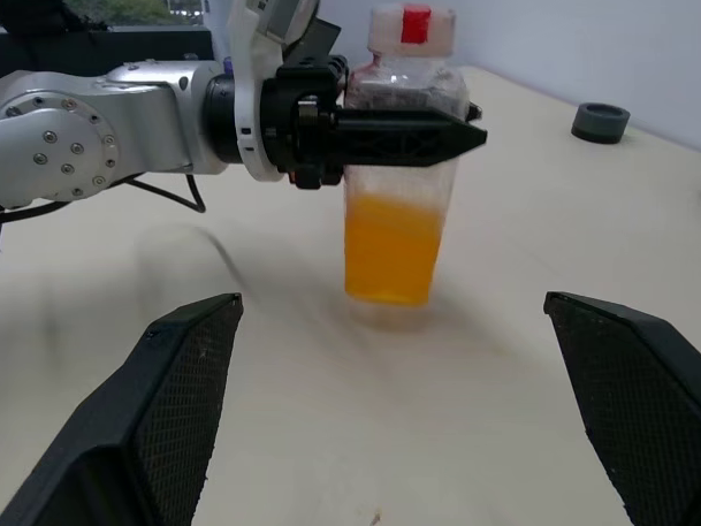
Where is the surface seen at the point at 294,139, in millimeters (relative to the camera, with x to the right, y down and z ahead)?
(-28, -61, 226)

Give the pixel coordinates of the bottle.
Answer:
(394,241)

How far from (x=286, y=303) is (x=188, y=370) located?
0.783 ft

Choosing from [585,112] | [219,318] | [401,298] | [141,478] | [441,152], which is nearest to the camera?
[141,478]

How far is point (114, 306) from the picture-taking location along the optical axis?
0.299 m

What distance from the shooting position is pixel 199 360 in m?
0.077

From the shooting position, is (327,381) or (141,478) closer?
(141,478)

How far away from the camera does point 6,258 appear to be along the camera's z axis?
1.080 ft

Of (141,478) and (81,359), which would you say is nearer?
(141,478)

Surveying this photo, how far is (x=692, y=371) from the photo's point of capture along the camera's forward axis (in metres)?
0.066

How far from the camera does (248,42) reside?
207 millimetres

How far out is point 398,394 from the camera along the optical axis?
0.841ft

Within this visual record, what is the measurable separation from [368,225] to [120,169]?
138 mm

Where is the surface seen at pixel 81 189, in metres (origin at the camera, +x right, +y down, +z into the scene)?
(-0.141, -0.039, 0.235)

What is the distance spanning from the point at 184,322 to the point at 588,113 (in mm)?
644

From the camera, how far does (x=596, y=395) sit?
0.275ft

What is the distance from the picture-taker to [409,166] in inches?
8.68

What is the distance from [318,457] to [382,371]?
0.065 meters
